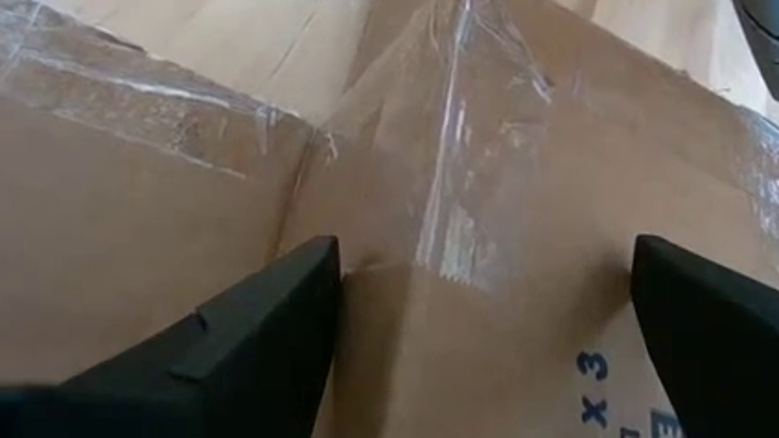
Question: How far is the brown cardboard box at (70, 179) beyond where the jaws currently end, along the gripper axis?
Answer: 4.0 centimeters or so.

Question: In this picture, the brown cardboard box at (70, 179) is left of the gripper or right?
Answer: My answer: left.

